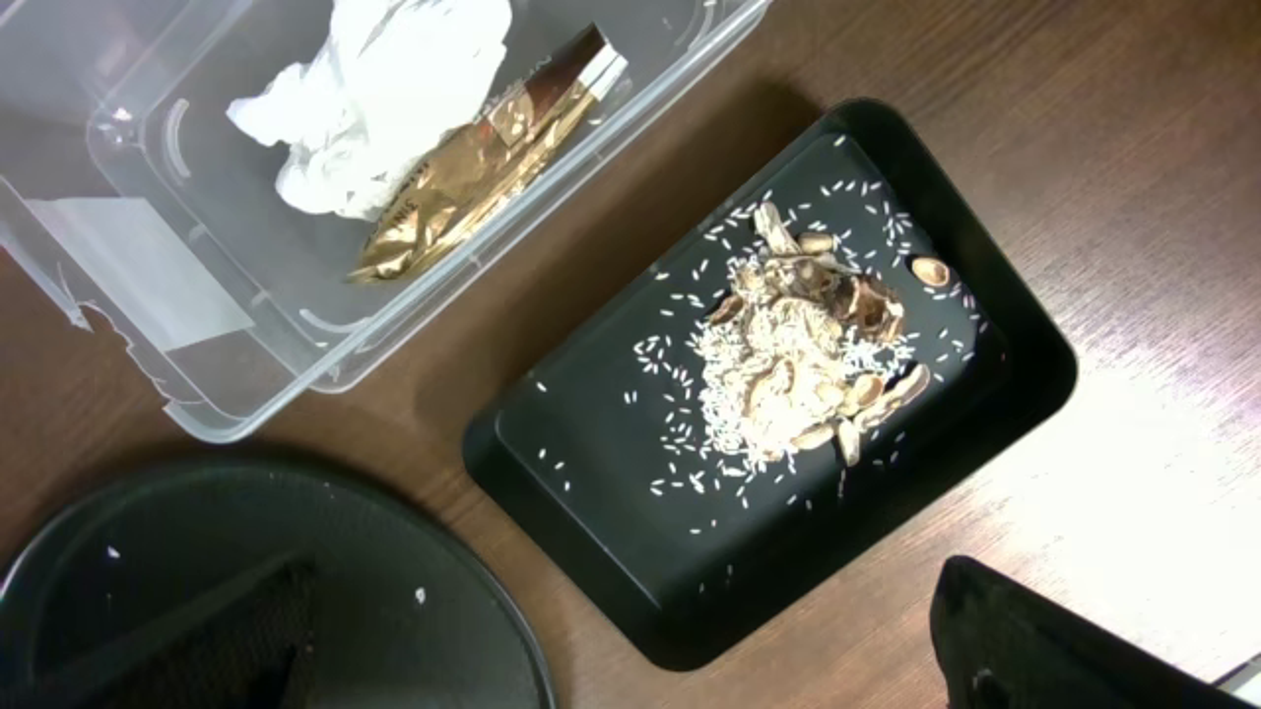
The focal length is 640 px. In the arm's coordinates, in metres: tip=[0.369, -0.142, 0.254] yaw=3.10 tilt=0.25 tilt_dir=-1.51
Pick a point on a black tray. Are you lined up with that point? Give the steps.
Black tray: at (690, 562)
Where the gripper would land: (640, 328)
Error right in the image ≈ 0.032 m
Error up in the image ≈ -0.142 m
Image right, in the arm's axes = (cos(yaw), sin(yaw)) = (cos(3.10), sin(3.10)) = (-0.999, 0.042)
Image up, in the arm's axes = (-sin(yaw), cos(yaw)) = (-0.042, -0.999)
Move = error right × image right + error up × image up = 0.032 × (-0.999, 0.042) + (-0.142) × (-0.042, -0.999) = (-0.026, 0.143) m
Target = tip + move = (0.369, -0.142) + (-0.026, 0.143) = (0.343, 0.001) m
Distance to move = √((-0.026)² + 0.143²) = 0.145 m
Lined up (within 0.02 m)? 0.145 ≥ 0.02, so no
